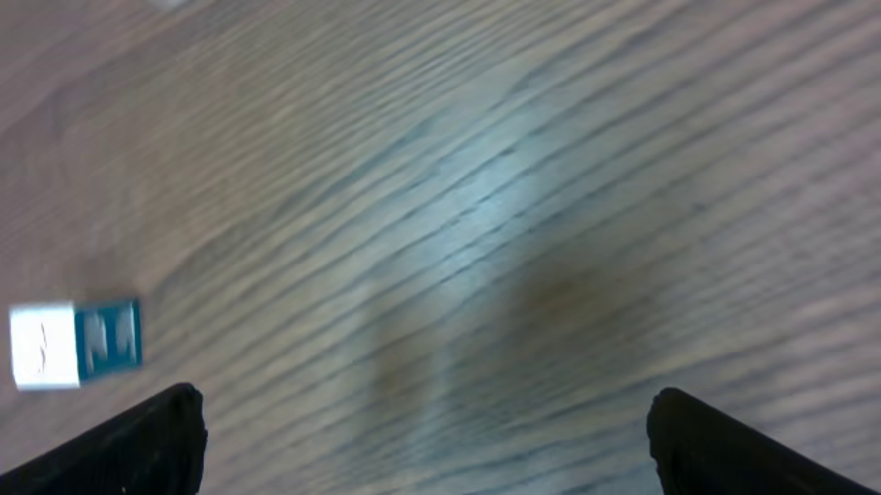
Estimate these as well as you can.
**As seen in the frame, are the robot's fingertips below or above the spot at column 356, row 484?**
above

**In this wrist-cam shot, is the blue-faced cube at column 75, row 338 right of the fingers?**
no

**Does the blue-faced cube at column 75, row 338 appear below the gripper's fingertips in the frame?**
no

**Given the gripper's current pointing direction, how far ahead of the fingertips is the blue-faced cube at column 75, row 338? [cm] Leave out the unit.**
6.9

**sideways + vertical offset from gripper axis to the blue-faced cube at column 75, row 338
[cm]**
14.2 to the left, 3.4 down

